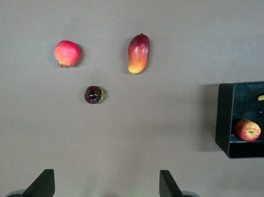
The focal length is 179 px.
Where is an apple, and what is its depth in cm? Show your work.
Position in the image: (247, 130)
Opposite edges: (242, 140), (251, 121)
Size in the image = √((251 - 242)² + (140 - 121)²) = 21 px
Real size ≈ 6.8 cm
Depth = focal length · real size / size in the image = 179 · 6.8 / 21 = 58.0 cm
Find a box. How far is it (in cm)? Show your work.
Position in the image: (224, 119)
Opposite edges: (239, 82), (239, 158)
Size in the image = 158 - 82 = 76 px
Real size ≈ 25.6 cm
Depth = focal length · real size / size in the image = 179 · 25.6 / 76 = 60.3 cm
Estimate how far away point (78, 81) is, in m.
0.631
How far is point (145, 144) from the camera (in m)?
0.673
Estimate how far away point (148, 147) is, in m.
0.675
